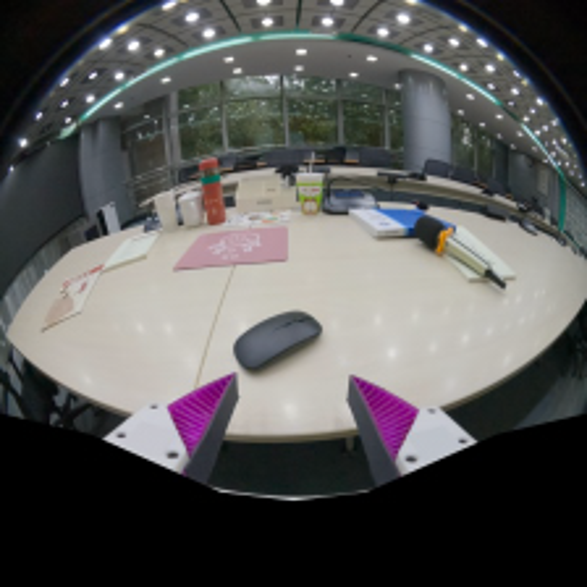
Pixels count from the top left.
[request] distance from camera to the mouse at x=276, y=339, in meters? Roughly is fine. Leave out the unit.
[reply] 0.26
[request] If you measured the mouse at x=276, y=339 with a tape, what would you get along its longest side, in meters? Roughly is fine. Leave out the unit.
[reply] 0.11
